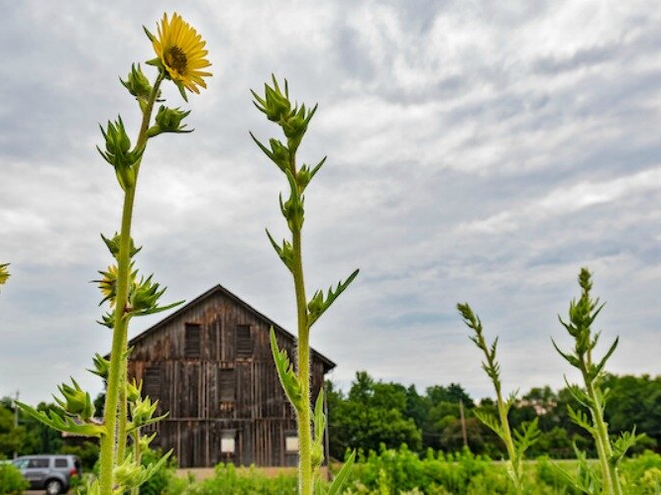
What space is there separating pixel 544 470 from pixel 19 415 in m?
63.0

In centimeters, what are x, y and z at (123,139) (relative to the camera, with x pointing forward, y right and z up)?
(148, -50, 26)

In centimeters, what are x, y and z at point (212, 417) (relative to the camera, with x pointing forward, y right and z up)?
(2784, -538, -776)

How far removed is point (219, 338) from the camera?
29030 millimetres

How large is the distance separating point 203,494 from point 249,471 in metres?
3.08

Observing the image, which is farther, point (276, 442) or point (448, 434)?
point (448, 434)

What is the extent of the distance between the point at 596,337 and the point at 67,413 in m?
1.94

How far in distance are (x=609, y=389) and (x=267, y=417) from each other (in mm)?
26760

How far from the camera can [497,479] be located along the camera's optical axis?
27.5 ft

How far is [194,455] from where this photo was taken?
88.5 ft

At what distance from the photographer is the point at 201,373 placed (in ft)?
93.2

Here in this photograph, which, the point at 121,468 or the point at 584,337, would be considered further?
the point at 584,337

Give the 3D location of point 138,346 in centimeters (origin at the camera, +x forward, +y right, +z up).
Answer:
(2825, -887, -460)

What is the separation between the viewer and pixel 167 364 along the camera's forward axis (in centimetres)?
2828

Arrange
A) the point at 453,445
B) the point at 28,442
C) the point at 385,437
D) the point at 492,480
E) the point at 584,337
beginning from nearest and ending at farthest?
1. the point at 584,337
2. the point at 492,480
3. the point at 28,442
4. the point at 385,437
5. the point at 453,445

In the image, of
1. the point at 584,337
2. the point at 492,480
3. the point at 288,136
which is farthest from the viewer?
the point at 492,480

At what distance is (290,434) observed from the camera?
1113 inches

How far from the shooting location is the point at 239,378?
93.7 ft

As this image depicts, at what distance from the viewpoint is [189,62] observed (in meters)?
1.85

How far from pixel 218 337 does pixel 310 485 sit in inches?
1129

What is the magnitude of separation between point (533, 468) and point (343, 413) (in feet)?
166

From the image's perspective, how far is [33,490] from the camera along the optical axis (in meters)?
30.9

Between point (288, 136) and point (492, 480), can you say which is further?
point (492, 480)
